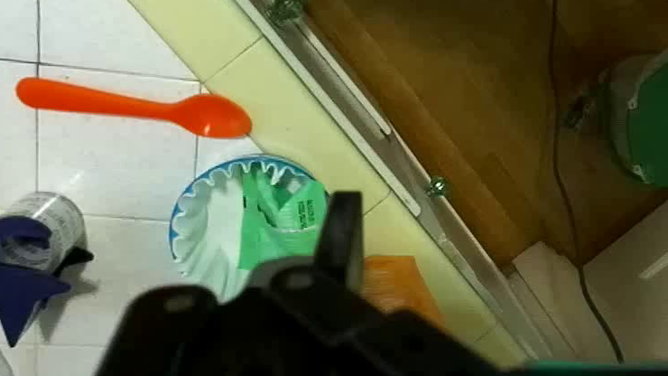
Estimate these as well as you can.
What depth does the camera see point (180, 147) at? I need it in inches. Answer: 19.9
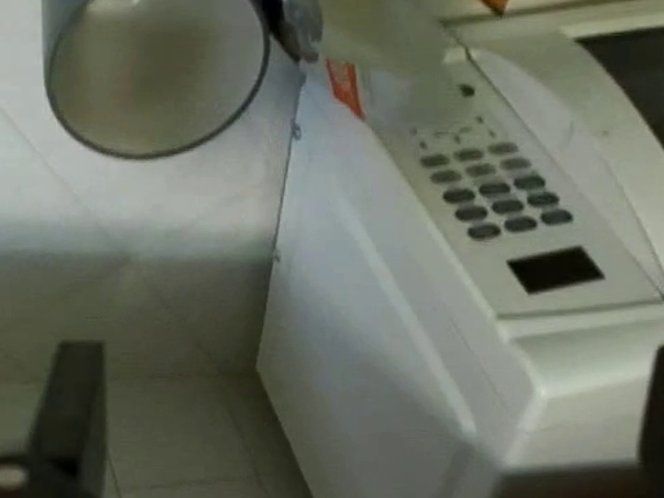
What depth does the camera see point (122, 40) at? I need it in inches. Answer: 17.0
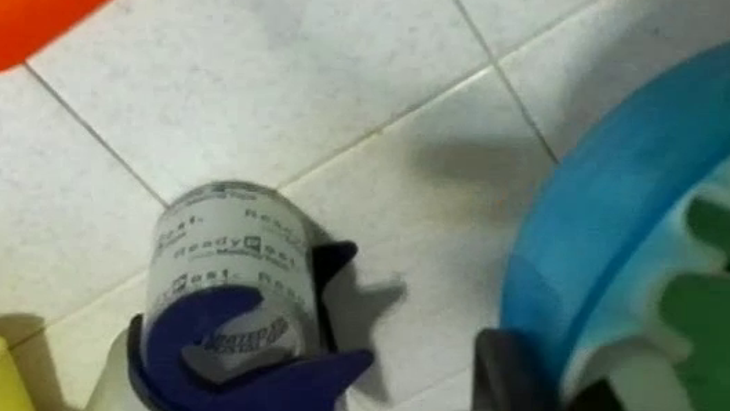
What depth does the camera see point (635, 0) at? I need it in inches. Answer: 11.6
